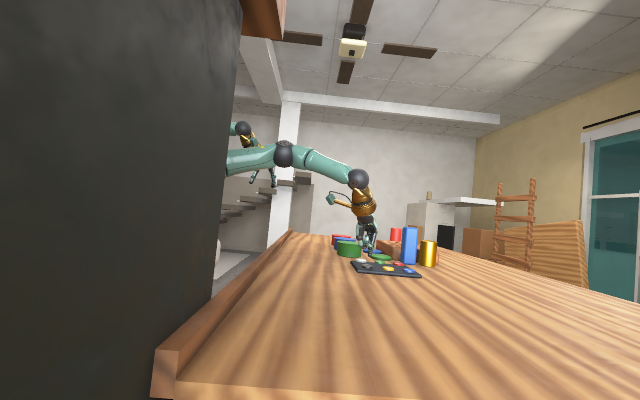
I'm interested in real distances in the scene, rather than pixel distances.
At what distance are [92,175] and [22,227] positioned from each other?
0.042m

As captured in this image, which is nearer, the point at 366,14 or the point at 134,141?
the point at 134,141

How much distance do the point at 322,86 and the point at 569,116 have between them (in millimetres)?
3707

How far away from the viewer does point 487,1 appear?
2.421 m

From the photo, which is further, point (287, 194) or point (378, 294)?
point (287, 194)

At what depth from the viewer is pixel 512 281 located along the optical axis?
2.704 feet

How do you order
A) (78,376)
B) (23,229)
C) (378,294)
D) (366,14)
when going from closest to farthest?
(23,229)
(78,376)
(378,294)
(366,14)

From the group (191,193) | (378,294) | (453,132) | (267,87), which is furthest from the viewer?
(453,132)

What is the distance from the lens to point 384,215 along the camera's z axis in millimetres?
6118

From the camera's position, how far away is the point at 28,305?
0.120m

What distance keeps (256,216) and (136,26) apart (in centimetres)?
572.1

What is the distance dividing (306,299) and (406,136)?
6289 millimetres

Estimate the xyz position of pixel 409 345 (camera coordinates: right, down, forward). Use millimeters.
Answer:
(112, 182, 338)

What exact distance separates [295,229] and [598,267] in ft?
15.375

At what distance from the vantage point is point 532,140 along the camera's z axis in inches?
181.84

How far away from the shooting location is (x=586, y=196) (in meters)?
3.608

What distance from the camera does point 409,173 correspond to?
20.258ft

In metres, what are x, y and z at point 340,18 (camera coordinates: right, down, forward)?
(0.213, -1.889, 2.812)

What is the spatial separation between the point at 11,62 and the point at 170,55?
0.399ft

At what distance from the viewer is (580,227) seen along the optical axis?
2.227 meters

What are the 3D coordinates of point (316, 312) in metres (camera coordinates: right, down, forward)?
(-0.005, 0.174, 0.417)

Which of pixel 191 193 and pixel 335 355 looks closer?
pixel 191 193

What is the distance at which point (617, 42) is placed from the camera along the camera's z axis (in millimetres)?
2767
